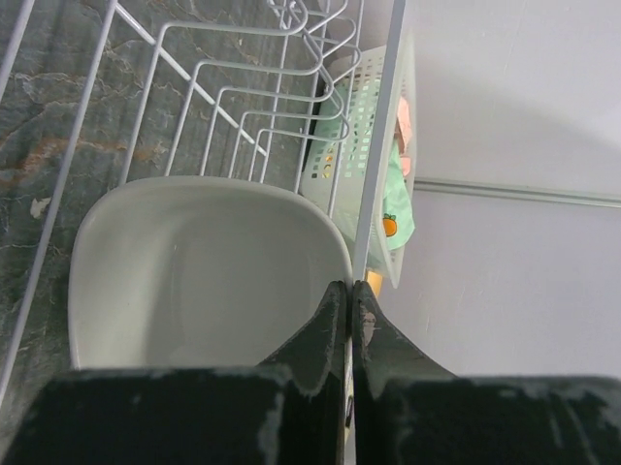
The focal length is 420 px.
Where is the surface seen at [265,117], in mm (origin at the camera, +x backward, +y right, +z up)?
(-393, -40, 106)

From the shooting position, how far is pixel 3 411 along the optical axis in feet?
0.61

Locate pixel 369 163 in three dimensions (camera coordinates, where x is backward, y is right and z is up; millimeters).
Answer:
(-324, 46, 54)

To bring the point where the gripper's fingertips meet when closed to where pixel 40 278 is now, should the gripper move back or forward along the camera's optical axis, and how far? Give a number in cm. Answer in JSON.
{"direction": "forward", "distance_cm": 4.7}

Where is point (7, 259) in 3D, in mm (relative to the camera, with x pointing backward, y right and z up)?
(-182, -121, -11)

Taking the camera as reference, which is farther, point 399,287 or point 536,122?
point 399,287

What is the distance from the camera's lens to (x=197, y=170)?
29.9cm

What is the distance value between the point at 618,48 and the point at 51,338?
0.66 meters

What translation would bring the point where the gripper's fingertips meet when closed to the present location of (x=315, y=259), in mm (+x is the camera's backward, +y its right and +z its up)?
(-14, -12, 9)

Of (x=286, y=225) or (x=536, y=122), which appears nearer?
(x=286, y=225)

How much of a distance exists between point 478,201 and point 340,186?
72.9cm

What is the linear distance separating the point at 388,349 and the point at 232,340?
110 millimetres

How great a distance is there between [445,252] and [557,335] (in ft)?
1.09

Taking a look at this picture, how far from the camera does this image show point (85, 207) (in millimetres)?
215

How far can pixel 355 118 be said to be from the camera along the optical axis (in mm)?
477

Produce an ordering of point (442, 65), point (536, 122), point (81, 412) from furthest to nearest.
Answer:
1. point (536, 122)
2. point (442, 65)
3. point (81, 412)

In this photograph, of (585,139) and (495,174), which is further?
(495,174)

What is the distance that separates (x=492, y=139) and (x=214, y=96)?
0.66 metres

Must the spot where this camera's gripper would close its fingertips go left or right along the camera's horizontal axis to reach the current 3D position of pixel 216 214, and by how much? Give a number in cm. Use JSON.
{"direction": "left", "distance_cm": 5.0}

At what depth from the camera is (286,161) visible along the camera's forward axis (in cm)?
45.2

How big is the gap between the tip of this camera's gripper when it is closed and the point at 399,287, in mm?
956

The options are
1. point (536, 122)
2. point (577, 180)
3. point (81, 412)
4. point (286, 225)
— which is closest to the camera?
point (81, 412)

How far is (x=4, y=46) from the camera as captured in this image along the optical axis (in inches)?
6.74

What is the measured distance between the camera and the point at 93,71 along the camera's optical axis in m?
0.21

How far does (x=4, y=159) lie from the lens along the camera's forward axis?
0.577ft

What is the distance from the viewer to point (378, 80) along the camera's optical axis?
1.594 ft

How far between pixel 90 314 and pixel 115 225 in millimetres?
37
